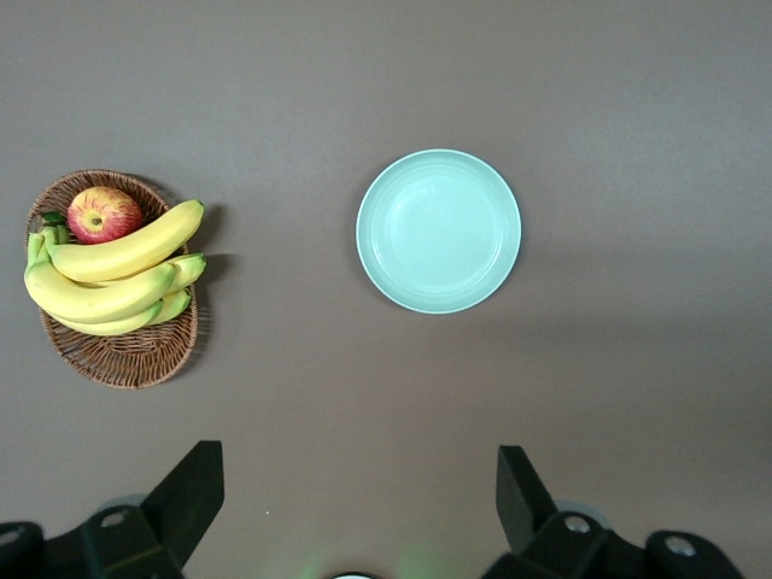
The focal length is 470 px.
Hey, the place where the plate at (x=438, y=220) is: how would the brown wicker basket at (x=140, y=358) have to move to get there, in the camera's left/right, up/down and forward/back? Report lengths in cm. 39.6 cm to the right, 17.9 cm up, 4.1 cm back.
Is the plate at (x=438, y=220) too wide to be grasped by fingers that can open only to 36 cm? No.
